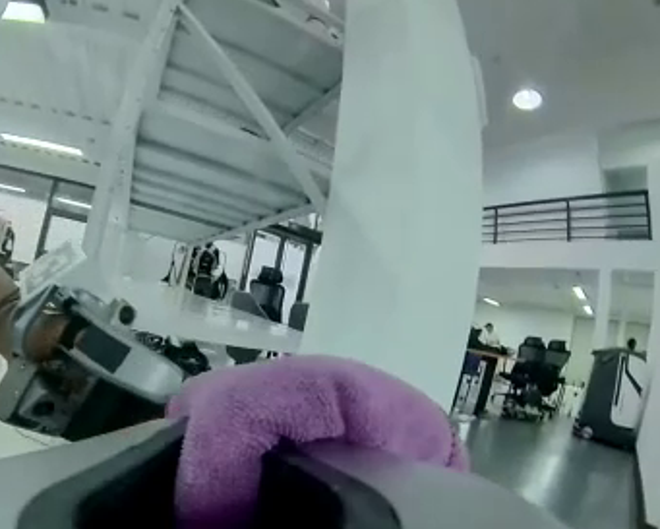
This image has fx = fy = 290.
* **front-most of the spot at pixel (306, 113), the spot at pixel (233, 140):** The spot at pixel (233, 140)
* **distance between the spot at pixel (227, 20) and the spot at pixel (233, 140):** 43.0 cm
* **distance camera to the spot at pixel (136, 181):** 87.1 cm
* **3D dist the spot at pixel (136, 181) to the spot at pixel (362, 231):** 84.7 cm
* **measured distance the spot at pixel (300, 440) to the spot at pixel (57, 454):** 7.5 cm
